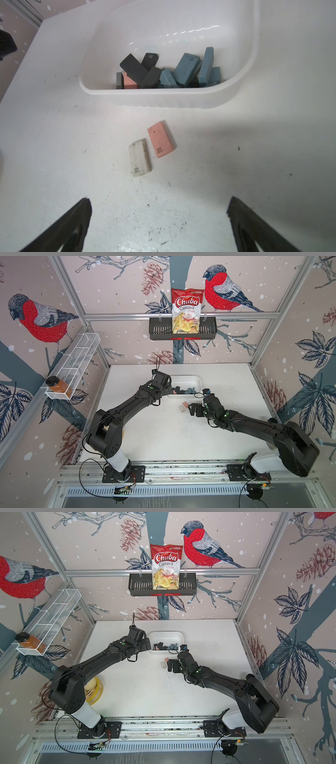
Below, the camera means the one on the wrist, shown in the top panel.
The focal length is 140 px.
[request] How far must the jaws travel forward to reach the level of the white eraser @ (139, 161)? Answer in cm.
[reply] The forward offset of the white eraser @ (139, 161) from the gripper's fingertips along the approach axis is 9.7 centimetres.
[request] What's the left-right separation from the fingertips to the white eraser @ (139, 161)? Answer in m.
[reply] The left-right offset of the white eraser @ (139, 161) with respect to the end effector is 0.029 metres left.
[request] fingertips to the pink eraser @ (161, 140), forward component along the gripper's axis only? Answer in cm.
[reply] In the pointing direction, the distance still to close between the jaws and the pink eraser @ (161, 140) is 10.8 centimetres.
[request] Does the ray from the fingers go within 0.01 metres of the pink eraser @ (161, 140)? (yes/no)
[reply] no
